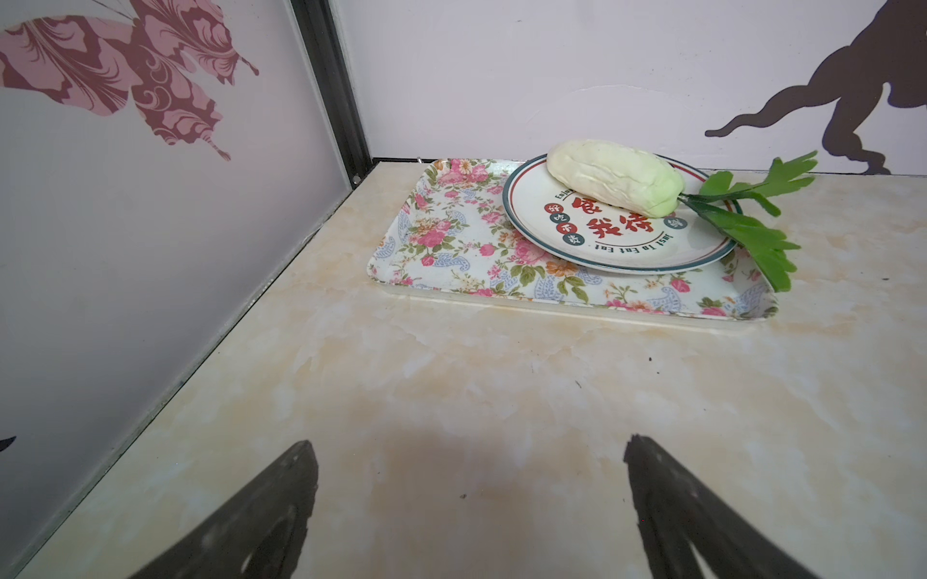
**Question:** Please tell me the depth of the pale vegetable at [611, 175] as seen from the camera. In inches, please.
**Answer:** Roughly 11.3 in from the viewpoint.

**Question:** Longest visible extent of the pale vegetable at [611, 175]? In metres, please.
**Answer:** It's 0.122 m long.

